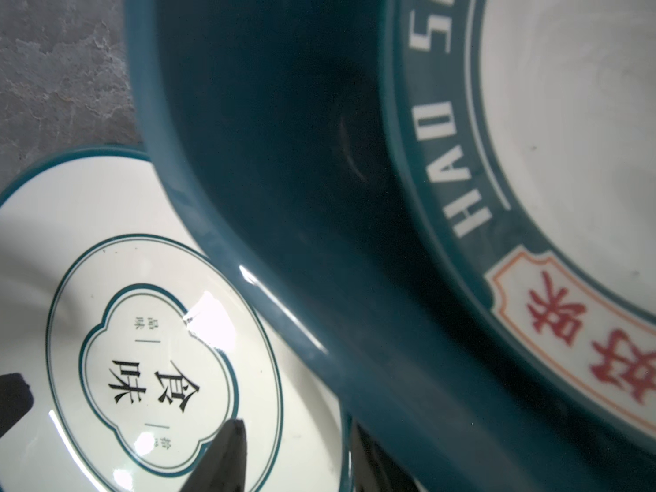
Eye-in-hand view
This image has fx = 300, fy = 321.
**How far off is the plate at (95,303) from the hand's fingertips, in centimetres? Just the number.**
11.0

